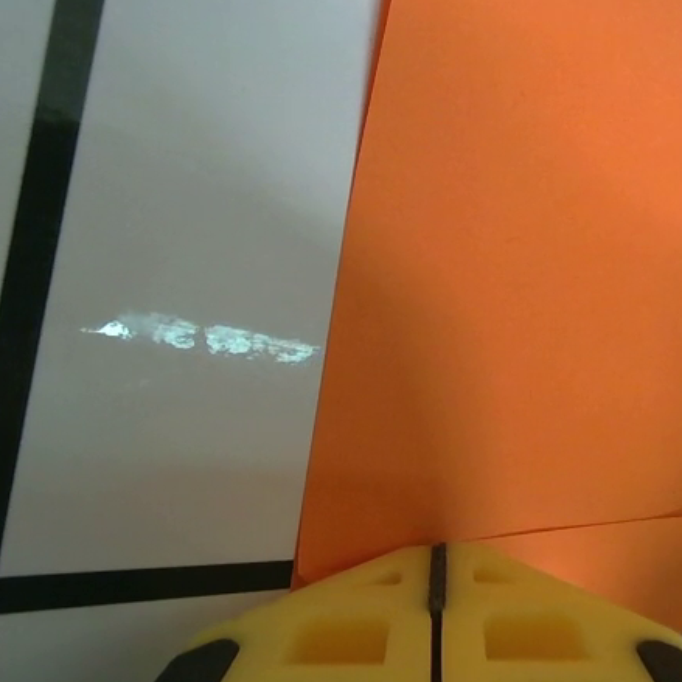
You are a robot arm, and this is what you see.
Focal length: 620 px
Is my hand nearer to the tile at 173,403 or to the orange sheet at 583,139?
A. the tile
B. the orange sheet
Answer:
A. the tile
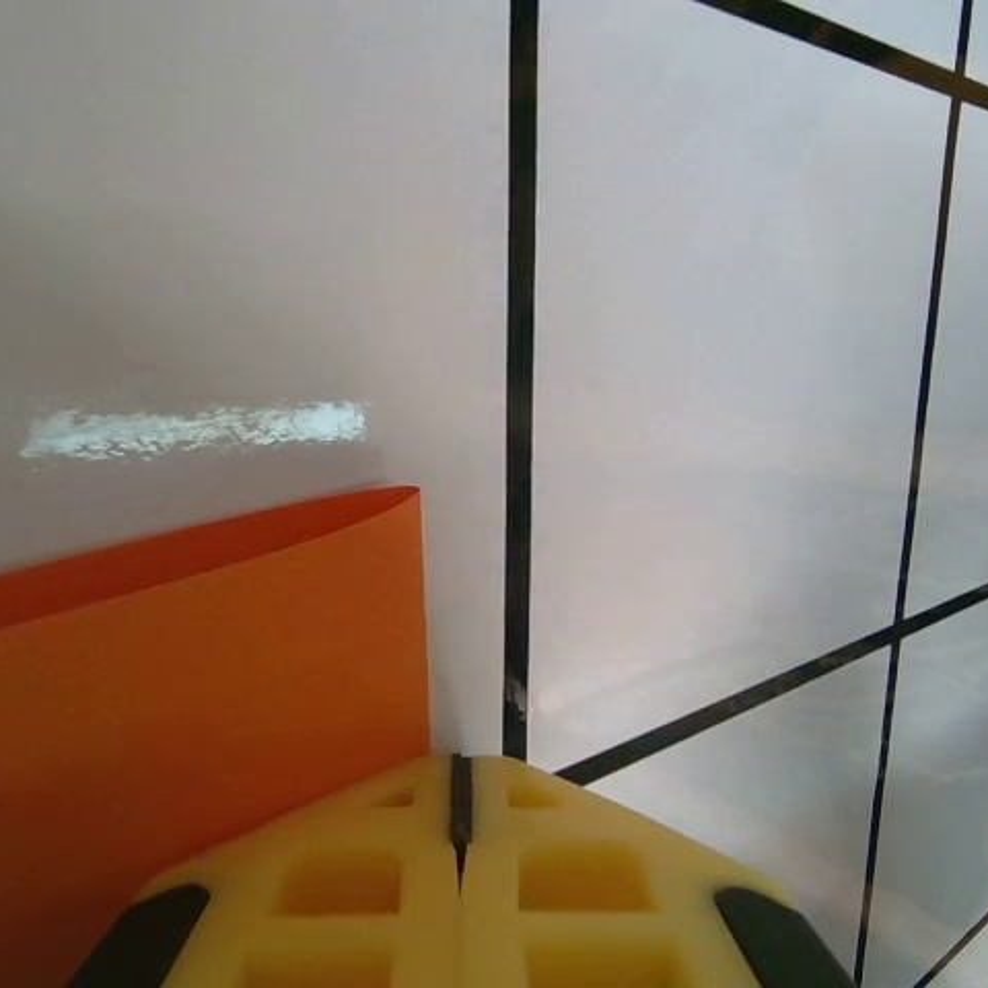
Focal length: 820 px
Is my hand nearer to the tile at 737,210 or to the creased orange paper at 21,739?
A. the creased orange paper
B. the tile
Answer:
A. the creased orange paper
